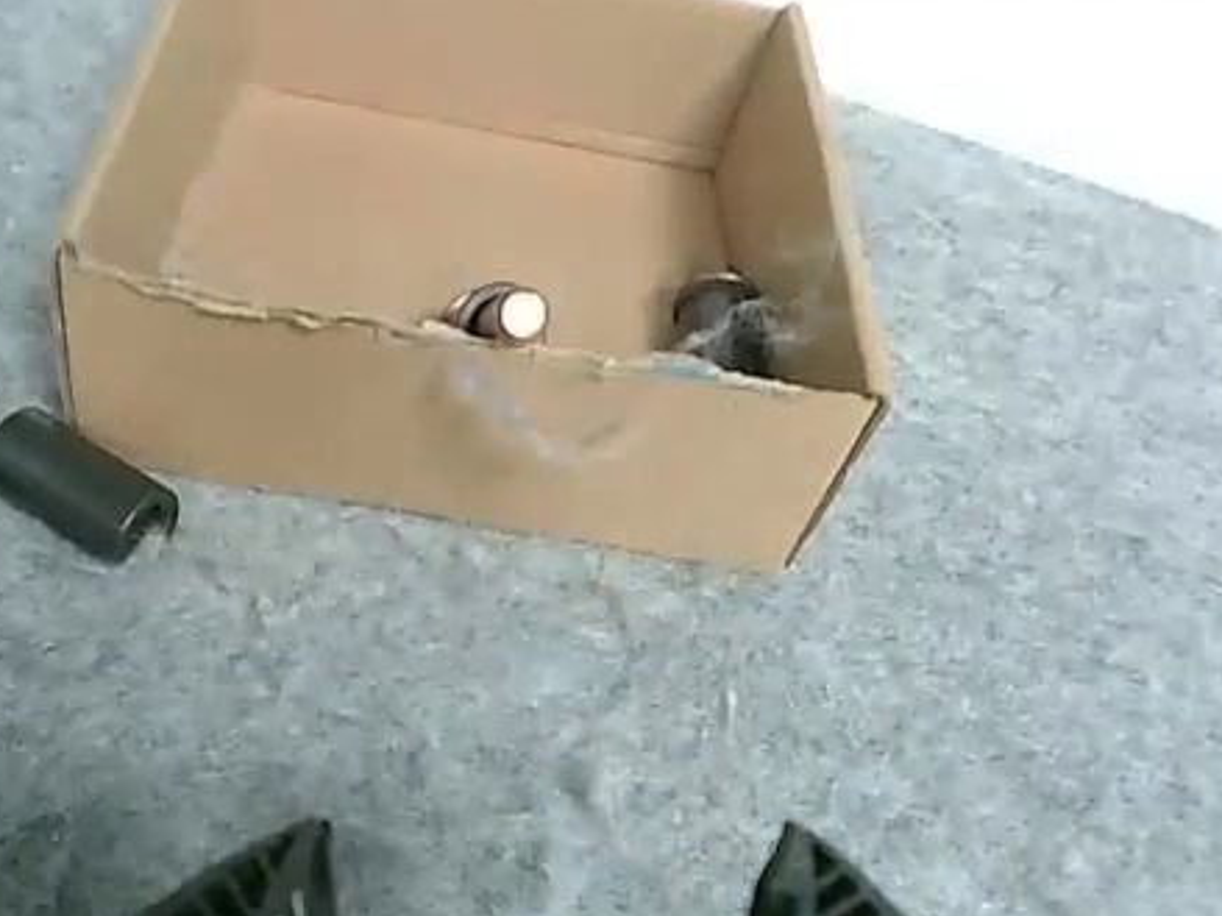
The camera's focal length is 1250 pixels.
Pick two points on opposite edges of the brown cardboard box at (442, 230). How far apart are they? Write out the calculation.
Actual span: about 15.0 cm
Edge pixels: (87, 172), (870, 301)
Span in the image = sqrt((870 - 87)^2 + (301 - 172)^2) = 794 px
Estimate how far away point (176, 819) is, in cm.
20.7
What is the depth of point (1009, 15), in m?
0.38
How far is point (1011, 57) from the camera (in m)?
0.39
